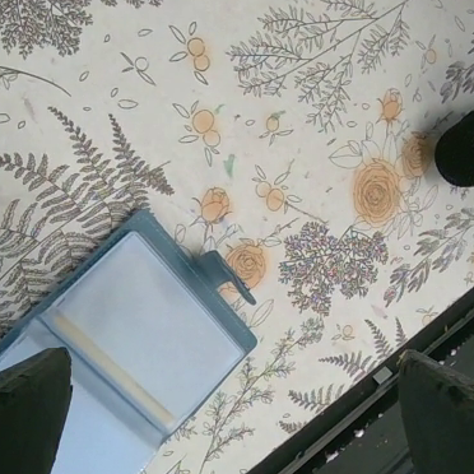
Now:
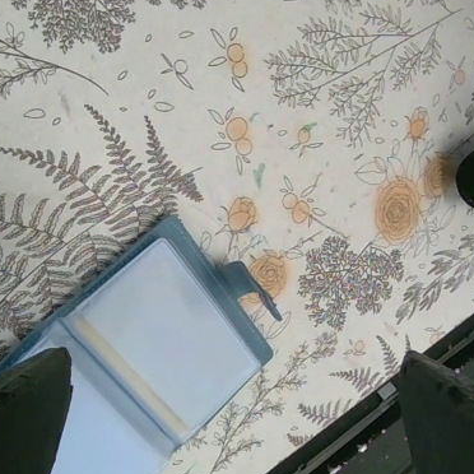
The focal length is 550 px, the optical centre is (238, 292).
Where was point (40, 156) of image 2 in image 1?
[7, 159]
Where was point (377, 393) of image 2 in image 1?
[372, 377]
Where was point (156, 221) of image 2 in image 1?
[127, 215]
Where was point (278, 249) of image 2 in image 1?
[255, 237]
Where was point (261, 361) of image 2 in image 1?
[245, 349]
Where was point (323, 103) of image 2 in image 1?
[289, 91]
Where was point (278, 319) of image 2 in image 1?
[259, 307]
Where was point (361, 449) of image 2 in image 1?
[358, 434]
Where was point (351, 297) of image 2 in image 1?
[334, 282]
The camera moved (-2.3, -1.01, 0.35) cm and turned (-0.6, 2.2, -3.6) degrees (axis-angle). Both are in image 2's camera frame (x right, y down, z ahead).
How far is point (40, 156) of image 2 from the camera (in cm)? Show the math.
Match in image 1: (7, 159)
Lens distortion: small
Without the rotation = (7, 159) rotated by (0.6, -2.2, 3.6) degrees = (-10, 135)
Disparity in x = -10 - 40 = -50 px
Pixels from centre = -10 - 238 = -248 px
Depth = (focal length * move right - pixels from centre * move ahead) / disparity = (550 * (-2.3) - (-248) * 0.35) / (-50) = (-1265 - (-86.8)) / (-50) = -1178.2 / (-50) = 23.6 cm
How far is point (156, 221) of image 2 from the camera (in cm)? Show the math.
Match in image 1: (127, 215)
Lens distortion: small
Without the rotation = (127, 215) rotated by (0.6, -2.2, 3.6) degrees = (110, 201)
Disparity in x = 110 - 156 = -46 px
Pixels from centre = 110 - 238 = -128 px
Depth = (focal length * move right - pixels from centre * move ahead) / disparity = (550 * (-2.3) - (-128) * 0.35) / (-46) = (-1265 - (-44.8)) / (-46) = -1220.2 / (-46) = 26.5 cm
